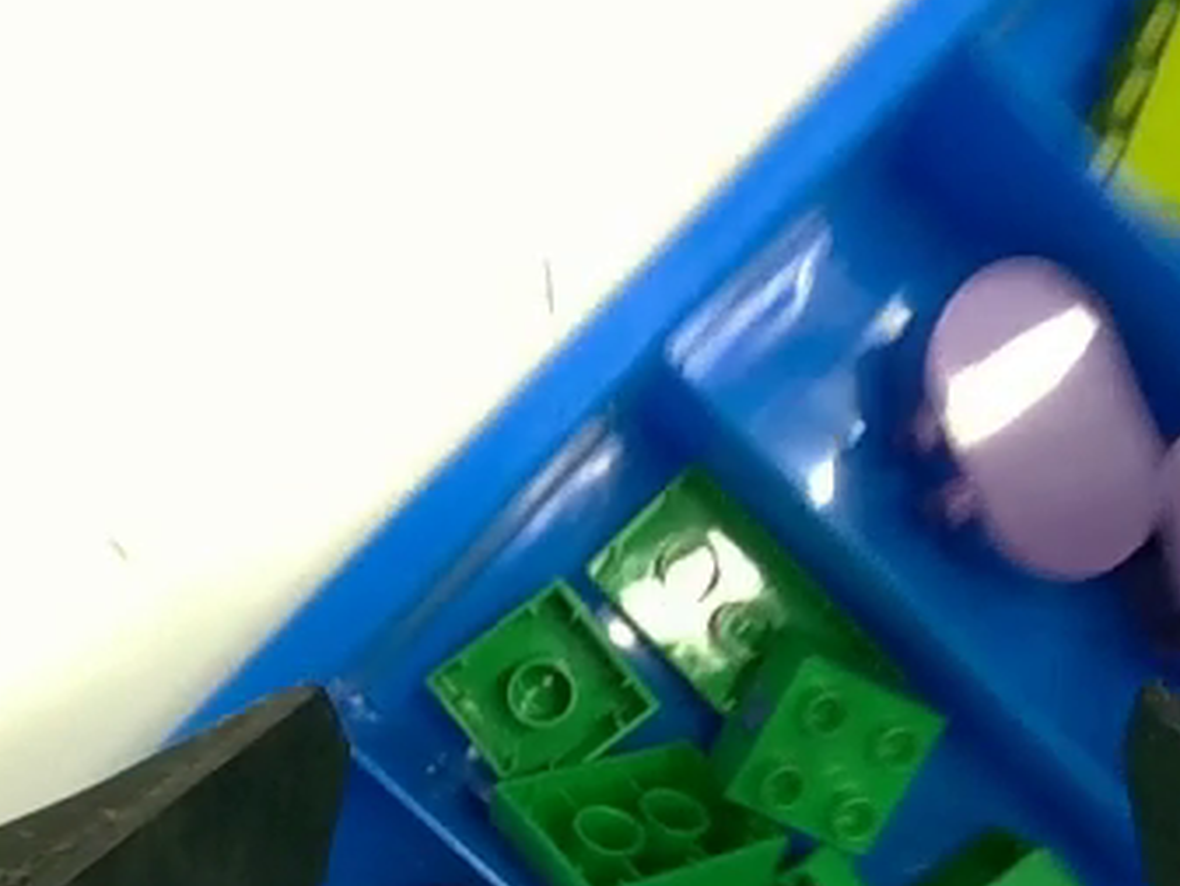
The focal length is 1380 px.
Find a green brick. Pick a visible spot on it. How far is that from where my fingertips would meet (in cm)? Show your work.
Where the fingertips would meet: at (728, 719), depth ≈ 14.9 cm
Green brick: at (540, 688), depth ≈ 26.6 cm
Forward = object depth − fingertip depth = 26.6 − 14.9 = 11.7 cm
Right of the fingertips ≈ -4.2 cm
Down from the fingertips ≈ 0.9 cm
Straight-line distance = √(forward² + right² + down²) = √(11.7² + (-4.2)² + 0.9²) = 12.5 cm
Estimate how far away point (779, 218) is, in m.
0.221
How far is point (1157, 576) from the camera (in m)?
0.288
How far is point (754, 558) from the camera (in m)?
0.278
